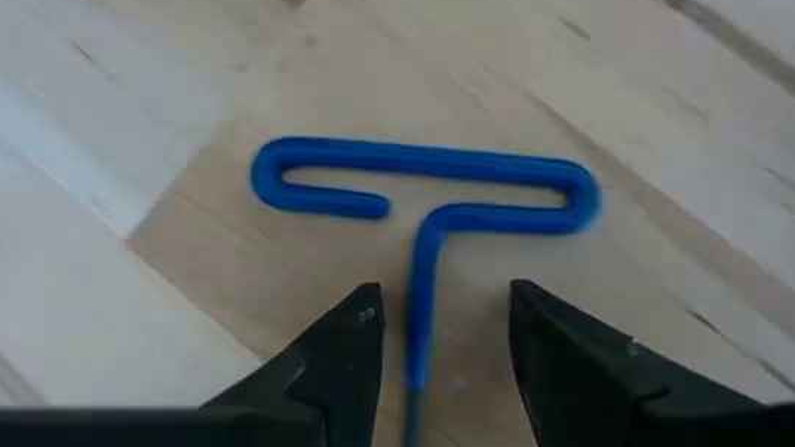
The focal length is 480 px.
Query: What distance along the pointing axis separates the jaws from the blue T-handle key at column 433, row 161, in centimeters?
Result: Something like 1.3 cm.
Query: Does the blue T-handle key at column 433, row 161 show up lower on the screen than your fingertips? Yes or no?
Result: No.
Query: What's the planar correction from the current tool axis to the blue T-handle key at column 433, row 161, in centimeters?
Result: Shift 0.2 cm left and 2.9 cm up.
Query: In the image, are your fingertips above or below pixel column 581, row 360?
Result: In the image, the fingertips are above pixel column 581, row 360.
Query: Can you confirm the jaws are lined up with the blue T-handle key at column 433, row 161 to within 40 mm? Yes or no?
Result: Yes
